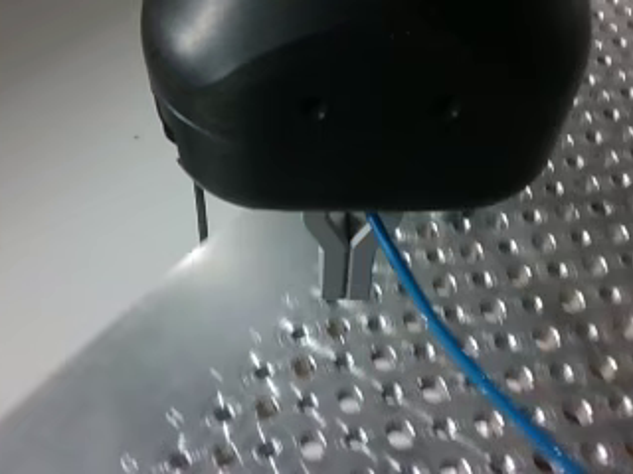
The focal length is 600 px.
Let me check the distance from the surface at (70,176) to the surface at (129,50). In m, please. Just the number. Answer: 0.50
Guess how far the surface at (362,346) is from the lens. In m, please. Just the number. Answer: 0.21
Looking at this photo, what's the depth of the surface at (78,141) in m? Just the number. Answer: 1.40
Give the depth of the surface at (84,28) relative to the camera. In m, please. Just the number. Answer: 1.74
